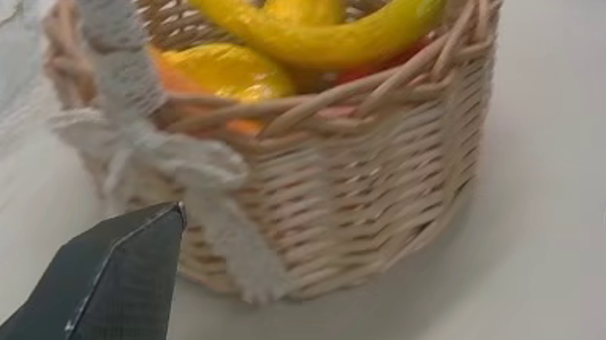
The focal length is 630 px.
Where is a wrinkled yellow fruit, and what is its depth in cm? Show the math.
Location: (312, 0)
Edge pixels: (268, 1), (344, 1)
Size in the image = 344 − 268 = 76 px
Real size ≈ 4.2 cm
Distance = focal length × real size ÷ size in the image = 630 × 4.2 ÷ 76 = 34.8 cm
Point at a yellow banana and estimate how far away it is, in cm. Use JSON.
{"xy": [375, 38], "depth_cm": 27.5}
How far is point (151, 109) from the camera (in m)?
0.194
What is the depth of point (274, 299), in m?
0.251
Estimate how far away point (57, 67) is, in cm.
24.9
